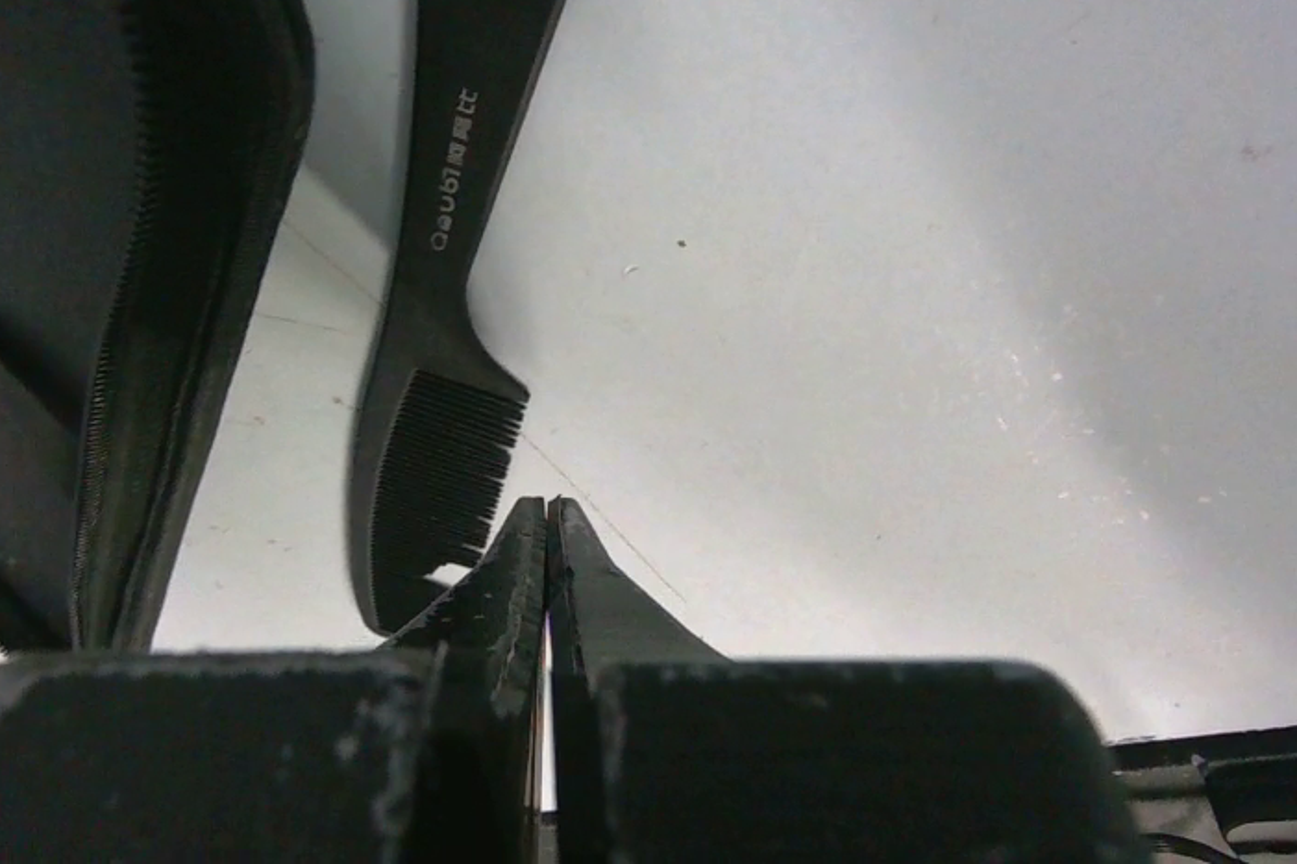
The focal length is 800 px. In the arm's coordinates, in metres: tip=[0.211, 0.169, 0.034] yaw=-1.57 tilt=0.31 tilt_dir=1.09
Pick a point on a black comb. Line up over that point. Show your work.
Black comb: at (444, 400)
Where the gripper would land: (582, 430)
Gap right in the picture ~ -0.029 m
Gap up in the picture ~ 0.003 m
Picture right, in the arm's axes = (cos(yaw), sin(yaw)) = (cos(-1.57), sin(-1.57)) = (0.001, -1.000)
Picture up, in the arm's axes = (-sin(yaw), cos(yaw)) = (1.000, 0.001)
Move = gap right * picture right + gap up * picture up = -0.029 * (0.001, -1.000) + 0.003 * (1.000, 0.001) = (0.003, 0.029) m
New position = tip + move = (0.211, 0.169) + (0.003, 0.029) = (0.214, 0.198) m
Length of the move = sqrt(0.003**2 + 0.029**2) = 0.029 m
Lined up already (within 0.02 m)? 0.029 >= 0.02, so no
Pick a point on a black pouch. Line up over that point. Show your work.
Black pouch: at (36, 132)
Where the gripper would land: (582, 430)
Gap right in the picture ~ -0.077 m
Gap up in the picture ~ 0.067 m
Picture right, in the arm's axes = (cos(yaw), sin(yaw)) = (cos(-1.57), sin(-1.57)) = (0.001, -1.000)
Picture up, in the arm's axes = (-sin(yaw), cos(yaw)) = (1.000, 0.001)
Move = gap right * picture right + gap up * picture up = -0.077 * (0.001, -1.000) + 0.067 * (1.000, 0.001) = (0.067, 0.077) m
New position = tip + move = (0.211, 0.169) + (0.067, 0.077) = (0.278, 0.246) m
Length of the move = sqrt(0.067**2 + 0.077**2) = 0.102 m
Lined up already (within 0.02 m)? 0.102 >= 0.02, so no
